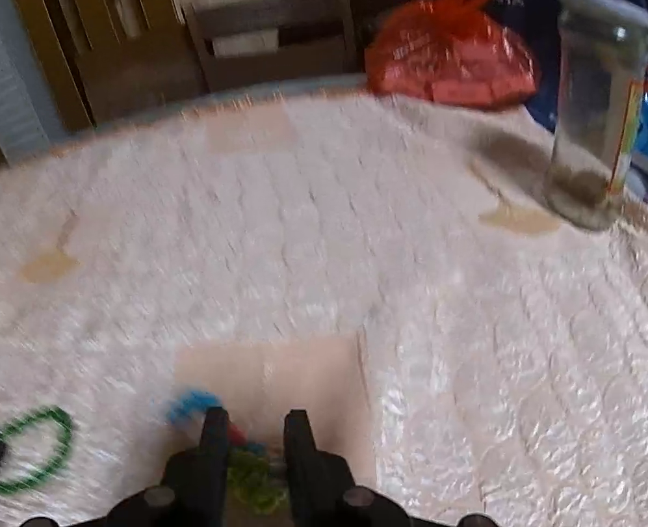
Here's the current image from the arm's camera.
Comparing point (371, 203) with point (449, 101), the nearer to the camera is point (371, 203).
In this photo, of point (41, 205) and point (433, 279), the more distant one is point (41, 205).
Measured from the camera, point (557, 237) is two hundred fifty-six millimetres away.
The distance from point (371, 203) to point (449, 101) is two hundred forty-seven millimetres.
